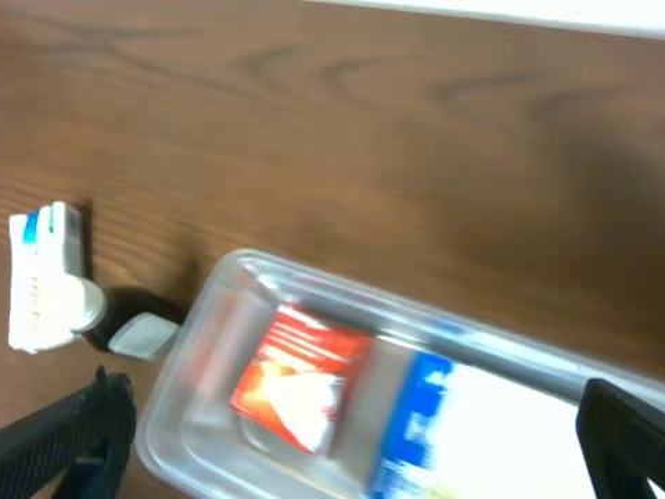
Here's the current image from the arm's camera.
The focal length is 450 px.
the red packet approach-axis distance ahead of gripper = 17 centimetres
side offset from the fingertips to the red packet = left: 4 centimetres
